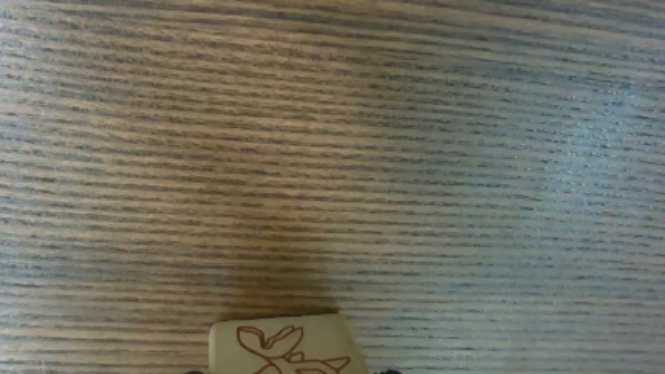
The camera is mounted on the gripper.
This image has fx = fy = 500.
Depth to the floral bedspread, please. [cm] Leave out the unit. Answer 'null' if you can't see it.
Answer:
null
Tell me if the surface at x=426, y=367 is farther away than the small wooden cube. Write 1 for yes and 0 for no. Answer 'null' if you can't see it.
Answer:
1
